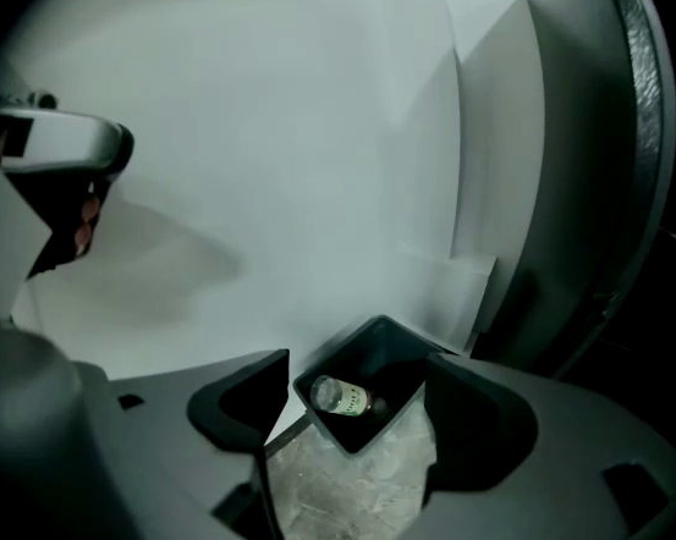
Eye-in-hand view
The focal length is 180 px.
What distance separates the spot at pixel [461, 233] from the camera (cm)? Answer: 41.9 cm from the camera.
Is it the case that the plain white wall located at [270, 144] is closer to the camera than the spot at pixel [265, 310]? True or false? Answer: True.
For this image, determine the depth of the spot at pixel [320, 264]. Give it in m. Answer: Its depth is about 0.350 m.
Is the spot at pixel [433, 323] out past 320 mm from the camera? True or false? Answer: True.
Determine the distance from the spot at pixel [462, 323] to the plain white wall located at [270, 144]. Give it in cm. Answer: Just about 59.8 cm.
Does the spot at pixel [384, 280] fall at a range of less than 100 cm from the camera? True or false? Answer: True.
